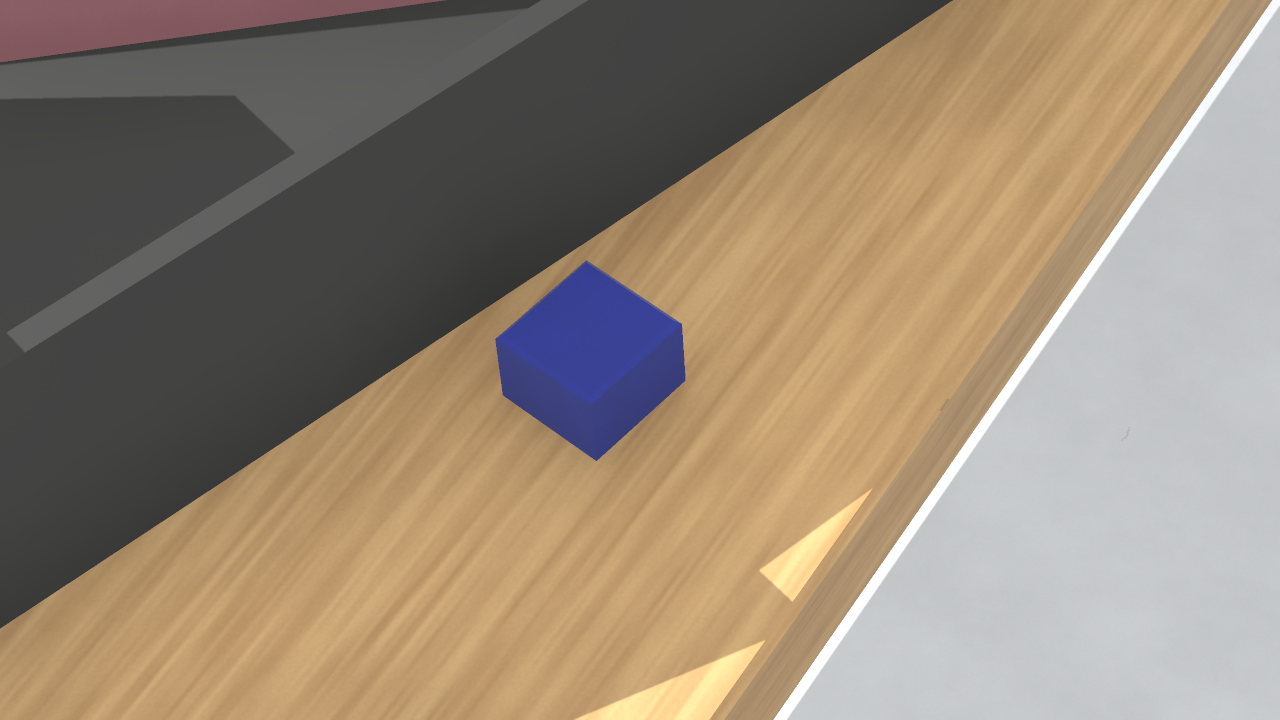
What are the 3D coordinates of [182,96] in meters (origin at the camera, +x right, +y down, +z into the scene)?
(-0.111, -0.064, 0.811)

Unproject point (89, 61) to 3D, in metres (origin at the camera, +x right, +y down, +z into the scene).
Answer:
(-0.135, -0.073, 0.820)

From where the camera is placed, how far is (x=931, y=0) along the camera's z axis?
2.677 feet

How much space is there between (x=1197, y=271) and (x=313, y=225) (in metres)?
0.908

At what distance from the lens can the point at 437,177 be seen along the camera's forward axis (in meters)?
0.726

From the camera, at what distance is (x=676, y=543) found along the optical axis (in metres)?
0.725

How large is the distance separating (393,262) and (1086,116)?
0.175 m

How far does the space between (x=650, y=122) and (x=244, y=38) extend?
0.382ft

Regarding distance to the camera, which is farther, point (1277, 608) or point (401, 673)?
point (1277, 608)

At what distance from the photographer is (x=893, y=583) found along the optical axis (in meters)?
1.454

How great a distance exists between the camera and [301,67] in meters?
0.815

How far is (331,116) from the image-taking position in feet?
2.640

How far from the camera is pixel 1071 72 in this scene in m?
0.805

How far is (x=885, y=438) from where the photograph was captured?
740mm

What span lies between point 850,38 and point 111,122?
17.9 cm

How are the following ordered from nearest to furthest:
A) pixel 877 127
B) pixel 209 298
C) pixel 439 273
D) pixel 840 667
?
pixel 209 298, pixel 439 273, pixel 877 127, pixel 840 667

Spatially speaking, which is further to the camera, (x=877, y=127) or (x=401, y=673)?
(x=877, y=127)
